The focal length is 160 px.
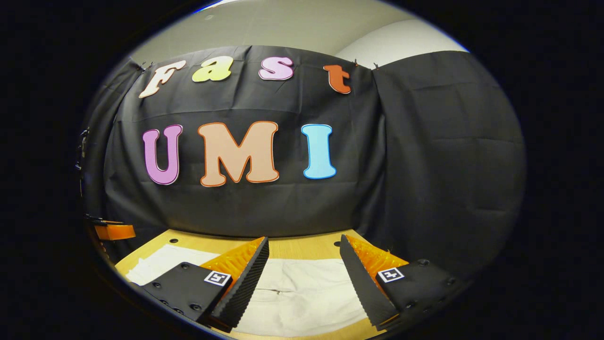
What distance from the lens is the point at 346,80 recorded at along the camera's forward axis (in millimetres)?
765

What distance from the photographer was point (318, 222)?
0.713 metres

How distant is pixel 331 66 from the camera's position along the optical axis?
727 mm

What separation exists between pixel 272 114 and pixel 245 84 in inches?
10.15

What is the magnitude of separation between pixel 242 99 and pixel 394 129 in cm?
84.3

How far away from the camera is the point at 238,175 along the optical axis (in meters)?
0.583

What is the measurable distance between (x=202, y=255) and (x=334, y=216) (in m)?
0.659

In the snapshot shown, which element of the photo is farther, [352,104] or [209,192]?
[352,104]

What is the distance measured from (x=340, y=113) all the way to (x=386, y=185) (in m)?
0.554

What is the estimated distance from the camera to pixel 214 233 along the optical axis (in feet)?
1.946

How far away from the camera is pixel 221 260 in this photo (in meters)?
0.087

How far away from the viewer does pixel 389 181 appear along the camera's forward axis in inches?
31.76

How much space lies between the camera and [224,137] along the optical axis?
1.813 feet

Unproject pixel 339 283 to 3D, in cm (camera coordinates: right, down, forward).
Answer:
(11.4, 38.9, 34.3)

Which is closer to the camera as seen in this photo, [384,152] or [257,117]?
[257,117]

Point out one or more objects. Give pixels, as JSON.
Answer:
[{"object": "pale room wall", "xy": [283, 28]}]

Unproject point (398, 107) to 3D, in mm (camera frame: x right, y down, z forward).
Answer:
(566, -445, 689)
